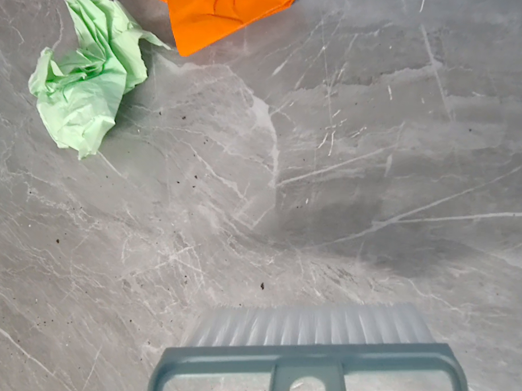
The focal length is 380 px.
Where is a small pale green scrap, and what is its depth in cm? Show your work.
Pixel: (80, 86)
Edges: (46, 127), (126, 11)
Apparent size = √((126 − 46)² + (127 − 11)²) = 141 px
Real size ≈ 8.9 cm
Distance from the camera = focal length × real size ÷ apparent size = 380 × 8.9 ÷ 141 = 24.0 cm
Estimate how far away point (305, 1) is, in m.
0.224
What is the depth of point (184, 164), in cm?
24.7
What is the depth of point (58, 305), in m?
0.278
